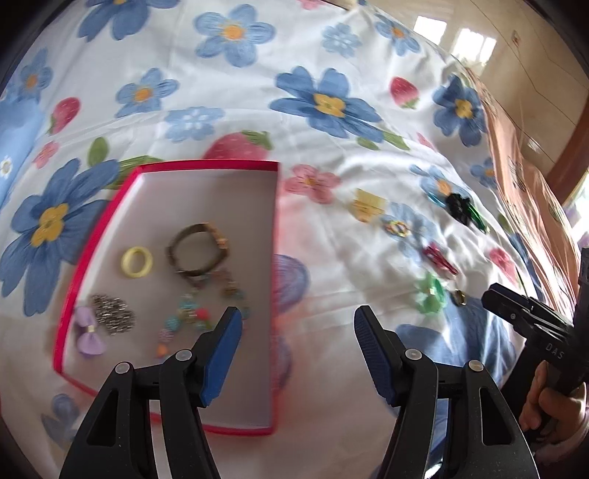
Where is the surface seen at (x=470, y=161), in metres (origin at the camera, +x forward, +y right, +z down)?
(0.555, 0.577, -0.304)

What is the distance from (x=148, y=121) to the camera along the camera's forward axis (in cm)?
30.2

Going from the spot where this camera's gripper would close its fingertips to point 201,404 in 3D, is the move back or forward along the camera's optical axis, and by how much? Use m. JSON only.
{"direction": "back", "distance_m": 0.073}

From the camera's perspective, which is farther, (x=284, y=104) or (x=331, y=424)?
(x=284, y=104)

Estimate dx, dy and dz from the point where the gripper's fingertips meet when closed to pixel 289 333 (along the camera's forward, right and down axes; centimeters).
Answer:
(5.1, -0.7, 3.2)

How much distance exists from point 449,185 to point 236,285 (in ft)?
1.557

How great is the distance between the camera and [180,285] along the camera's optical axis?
193 mm

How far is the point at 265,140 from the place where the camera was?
340 mm

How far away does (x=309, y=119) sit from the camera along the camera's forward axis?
0.417 meters

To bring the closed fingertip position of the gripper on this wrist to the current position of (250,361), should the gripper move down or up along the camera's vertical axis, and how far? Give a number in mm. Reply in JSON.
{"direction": "down", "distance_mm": 51}

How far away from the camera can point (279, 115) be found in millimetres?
394

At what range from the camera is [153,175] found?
0.267 m

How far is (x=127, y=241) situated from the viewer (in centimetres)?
21.0

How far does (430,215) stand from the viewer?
32.5 cm

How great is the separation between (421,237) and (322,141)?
0.231 metres

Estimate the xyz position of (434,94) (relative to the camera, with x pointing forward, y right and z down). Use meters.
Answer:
(0.514, 0.451, -0.520)

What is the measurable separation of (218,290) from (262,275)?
4.3 centimetres

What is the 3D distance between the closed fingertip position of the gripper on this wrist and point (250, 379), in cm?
7.6

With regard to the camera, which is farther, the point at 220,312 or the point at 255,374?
the point at 220,312

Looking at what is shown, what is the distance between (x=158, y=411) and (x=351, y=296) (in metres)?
0.203

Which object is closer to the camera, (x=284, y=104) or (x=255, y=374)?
(x=255, y=374)

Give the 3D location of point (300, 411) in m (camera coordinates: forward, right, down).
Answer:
(0.140, 0.001, 0.119)

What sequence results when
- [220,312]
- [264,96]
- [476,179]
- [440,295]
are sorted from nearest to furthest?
[220,312] → [440,295] → [264,96] → [476,179]

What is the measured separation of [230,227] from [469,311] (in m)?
0.310

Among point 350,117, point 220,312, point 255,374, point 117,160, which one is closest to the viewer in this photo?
point 255,374

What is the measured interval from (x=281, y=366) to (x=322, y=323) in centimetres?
5.1

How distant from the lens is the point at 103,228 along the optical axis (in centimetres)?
19.4
